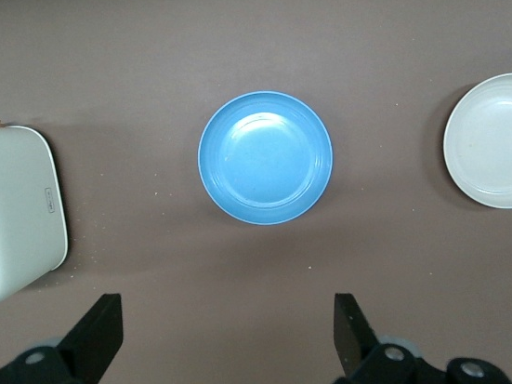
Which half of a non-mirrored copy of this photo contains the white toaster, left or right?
Left
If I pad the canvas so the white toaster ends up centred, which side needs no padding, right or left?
Right
